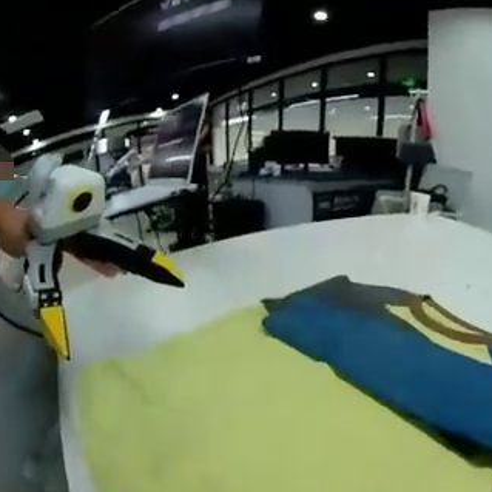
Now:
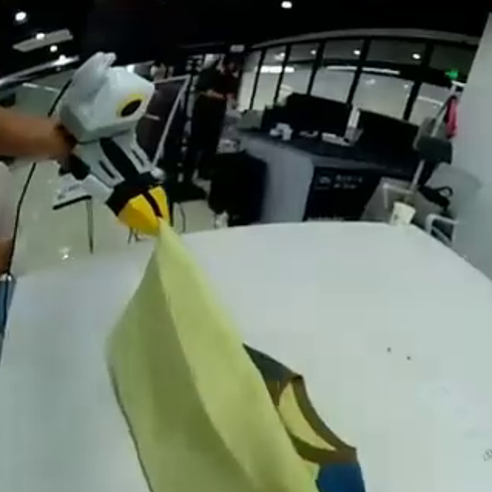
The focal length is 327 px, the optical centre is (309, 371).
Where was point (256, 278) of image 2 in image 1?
[322, 255]
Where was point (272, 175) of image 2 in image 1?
[271, 213]
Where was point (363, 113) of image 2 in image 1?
[338, 139]
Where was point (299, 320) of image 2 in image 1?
[380, 276]
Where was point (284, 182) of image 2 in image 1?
[285, 217]
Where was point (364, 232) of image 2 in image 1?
[387, 222]
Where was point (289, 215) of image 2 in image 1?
hidden
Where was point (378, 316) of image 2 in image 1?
[444, 269]
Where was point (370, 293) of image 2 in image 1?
[427, 255]
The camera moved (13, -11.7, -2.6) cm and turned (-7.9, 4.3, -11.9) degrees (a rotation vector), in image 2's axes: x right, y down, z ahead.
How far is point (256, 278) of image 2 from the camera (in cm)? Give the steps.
Same point in image 1: (322, 255)
Lens distortion: too large to triangulate
Depth by eye: about 57.3 cm
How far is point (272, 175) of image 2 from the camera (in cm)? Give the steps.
Same point in image 1: (271, 213)
Lens distortion: too large to triangulate
Depth by eye: about 217.4 cm
